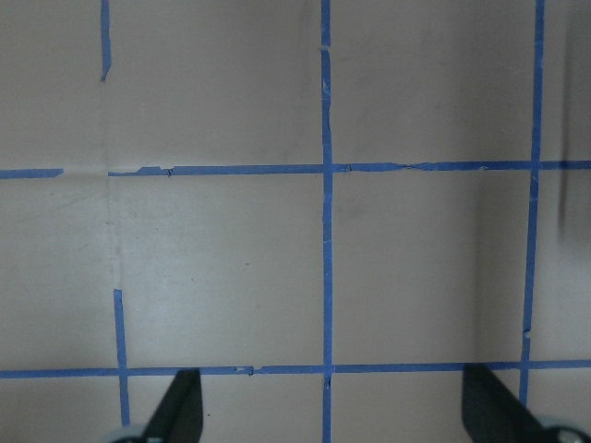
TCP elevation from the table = 33.6cm
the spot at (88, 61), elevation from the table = 0.0cm
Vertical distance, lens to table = 48.9cm
